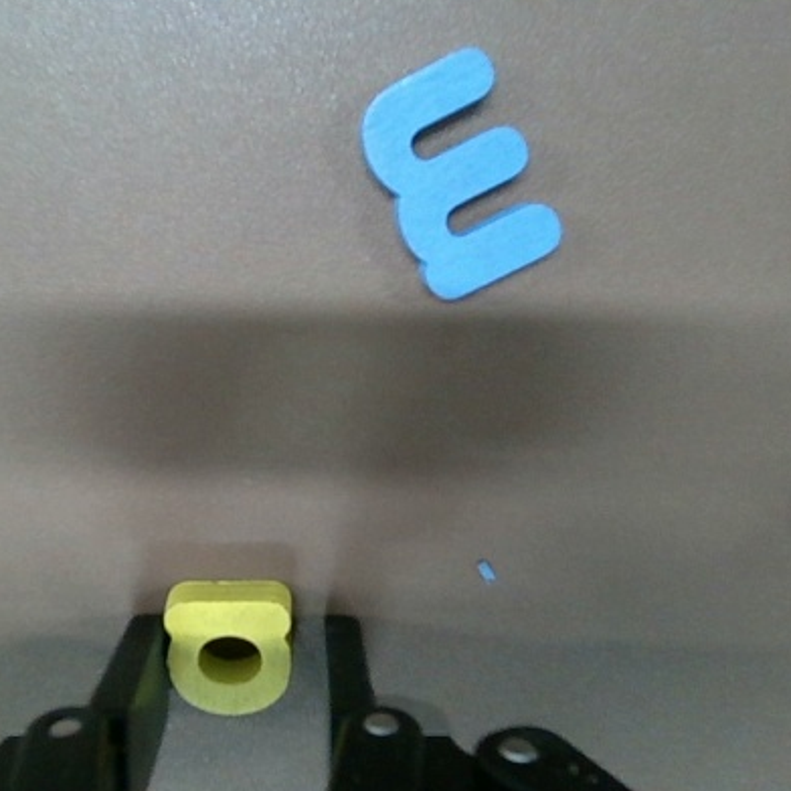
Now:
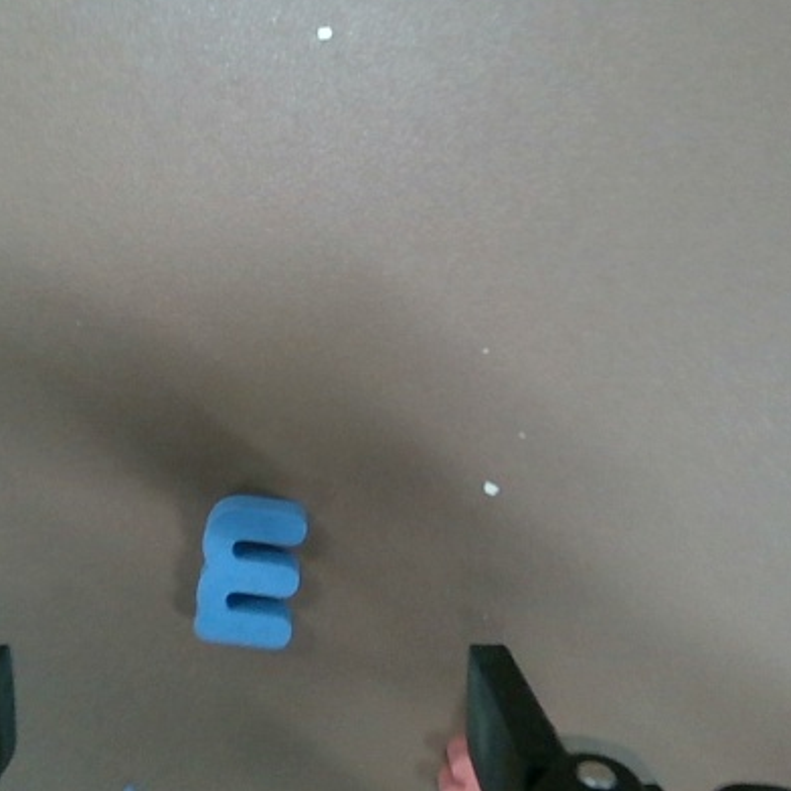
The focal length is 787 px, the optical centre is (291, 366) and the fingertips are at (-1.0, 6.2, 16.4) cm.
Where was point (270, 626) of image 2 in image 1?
[524, 222]
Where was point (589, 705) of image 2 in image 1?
out of view
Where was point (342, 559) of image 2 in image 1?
[566, 86]
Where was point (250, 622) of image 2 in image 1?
[496, 236]
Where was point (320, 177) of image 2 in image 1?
out of view
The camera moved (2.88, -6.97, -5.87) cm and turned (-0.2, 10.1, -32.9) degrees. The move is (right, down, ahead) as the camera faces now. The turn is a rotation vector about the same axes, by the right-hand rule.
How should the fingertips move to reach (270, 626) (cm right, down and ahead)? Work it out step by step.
Match in image 1: (524, 222)
Lens distortion: small
Corrected for the turn = (524, 222) rotated by (0.2, -10.1, 32.9) degrees = (426, 331)
Parallax in y = 331 − 626 = -295 px
Pixels from centre = 331 − 366 = -35 px
Depth = (focal length × move down − pixels from centre × move ahead) / parallax = (787 × (-6.97) − (-35) × (-5.87)) / (-295) = (-5485.39 − 205.45) / (-295) = -5690.84 / (-295) = 19.3 cm
Right of the camera = (x − centre x) × depth / focal length = (270 − 291) × 19.3 / 787 = -0.5 cm
Down from the camera = (y − centre y) × depth / focal length = (626 − 366) × 19.3 / 787 = 6.4 cm
Offset = (right, down, depth) − fingertips = (-0.5, 6.4, 19.3) − (-1.0, 6.2, 16.4) = (0.5, 0.2, 2.9) cm
If I closed now, would that point be between the fingertips? no
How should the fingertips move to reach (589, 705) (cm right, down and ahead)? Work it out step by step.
Match in image 1: out of view, so can't triangulate
Depth ≈ 20.7 cm
Right of the camera = (x − centre x) × depth / focal length = (589 − 291) × 20.7 / 787 = 7.8 cm
Down from the camera = (y − centre y) × depth / focal length = (705 − 366) × 20.7 / 787 = 8.9 cm
Offset = (right, down, depth) − fingertips = (7.8, 8.9, 20.7) − (-1.0, 6.2, 16.4) = (8.8, 2.7, 4.3) cm
If I closed now, would that point be between the fingertips? no
